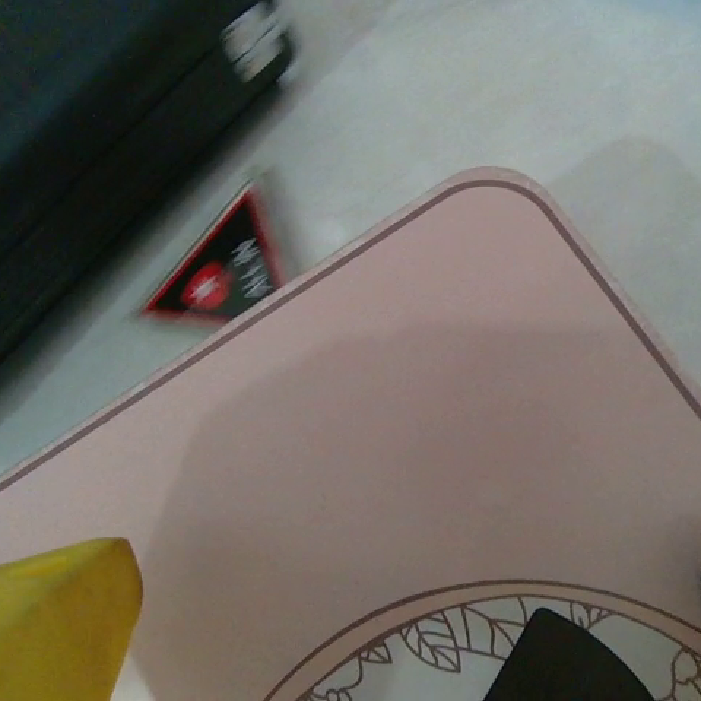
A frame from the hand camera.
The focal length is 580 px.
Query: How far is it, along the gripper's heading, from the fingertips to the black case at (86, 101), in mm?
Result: Around 97 mm
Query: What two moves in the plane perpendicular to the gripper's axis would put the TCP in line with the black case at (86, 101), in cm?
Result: Left 8.8 cm, up 6.6 cm
